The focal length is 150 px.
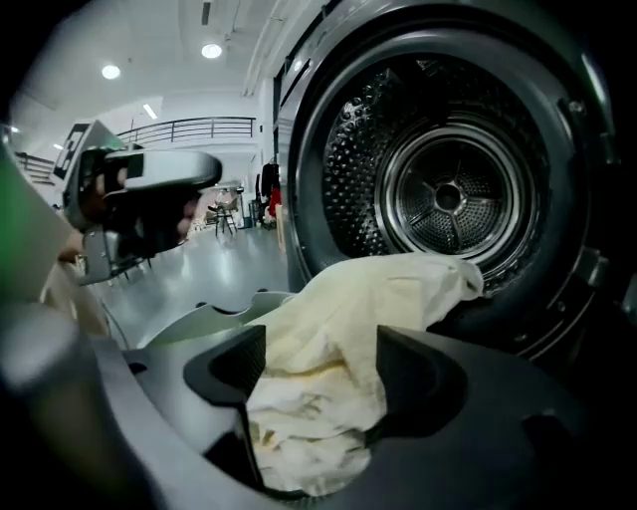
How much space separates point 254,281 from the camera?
3.295 ft

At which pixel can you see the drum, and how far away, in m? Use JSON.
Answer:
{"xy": [448, 194], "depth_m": 0.405}

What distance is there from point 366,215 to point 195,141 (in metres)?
5.495

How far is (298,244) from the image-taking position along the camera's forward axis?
0.363 metres

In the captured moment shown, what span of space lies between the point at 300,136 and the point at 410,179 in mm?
482

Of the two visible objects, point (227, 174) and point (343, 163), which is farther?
point (227, 174)

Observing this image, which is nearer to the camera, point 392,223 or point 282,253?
point 392,223

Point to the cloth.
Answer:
[338,338]

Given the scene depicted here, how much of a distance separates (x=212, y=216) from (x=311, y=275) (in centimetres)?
510.3

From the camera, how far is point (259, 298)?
0.282 meters

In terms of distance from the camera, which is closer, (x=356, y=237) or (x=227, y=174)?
(x=356, y=237)

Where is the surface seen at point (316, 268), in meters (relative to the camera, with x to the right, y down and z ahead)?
(-0.003, 0.038, 0.334)

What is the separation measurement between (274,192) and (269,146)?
1743 millimetres

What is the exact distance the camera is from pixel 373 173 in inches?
22.16

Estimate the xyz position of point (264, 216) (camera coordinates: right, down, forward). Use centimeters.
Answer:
(-119.2, -78.7, 320.6)

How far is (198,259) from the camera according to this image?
1507mm

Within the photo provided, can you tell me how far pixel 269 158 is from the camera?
3549 mm

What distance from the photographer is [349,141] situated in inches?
16.82

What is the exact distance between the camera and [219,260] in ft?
4.780
